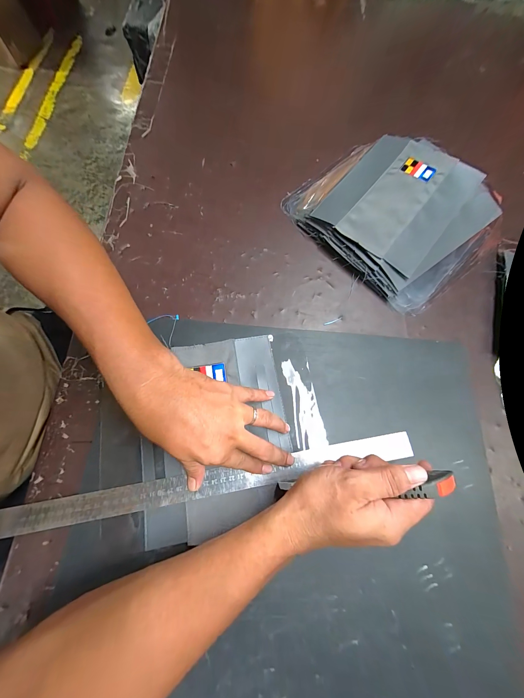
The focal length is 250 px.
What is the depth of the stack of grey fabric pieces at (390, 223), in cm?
39.3
